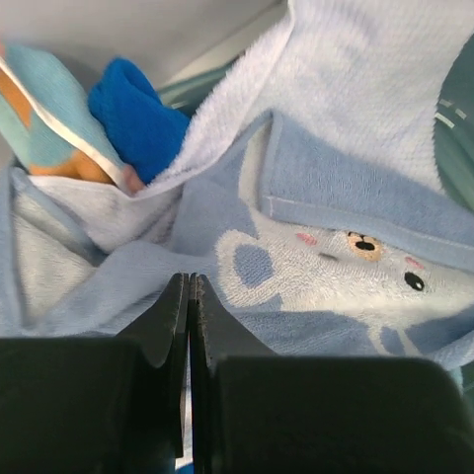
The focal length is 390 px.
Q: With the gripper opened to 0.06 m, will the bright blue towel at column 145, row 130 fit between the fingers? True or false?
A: true
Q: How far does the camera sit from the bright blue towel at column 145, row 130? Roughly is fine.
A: Approximately 0.23 m.
